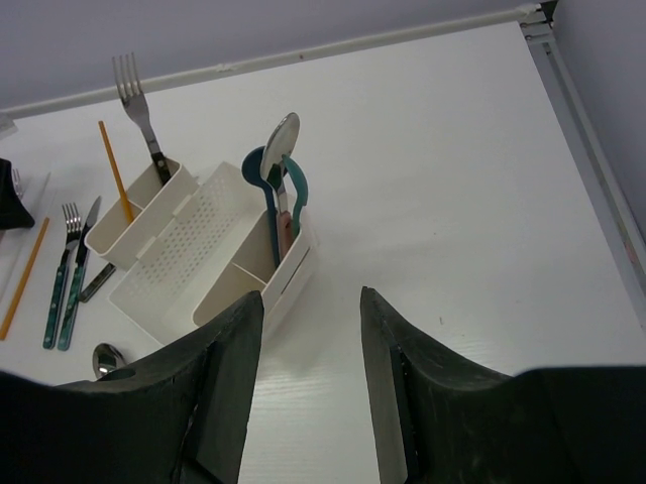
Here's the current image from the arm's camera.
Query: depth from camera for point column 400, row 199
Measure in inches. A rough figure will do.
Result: Depth: 20 inches.
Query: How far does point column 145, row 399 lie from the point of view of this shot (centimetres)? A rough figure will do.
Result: 5 centimetres or so.
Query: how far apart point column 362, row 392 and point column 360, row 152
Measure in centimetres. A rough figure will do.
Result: Estimated: 32 centimetres.
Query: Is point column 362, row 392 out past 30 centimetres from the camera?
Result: Yes
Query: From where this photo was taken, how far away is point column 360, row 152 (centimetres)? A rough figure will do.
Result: 56 centimetres or so.
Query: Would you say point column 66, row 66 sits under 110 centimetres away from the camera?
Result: Yes
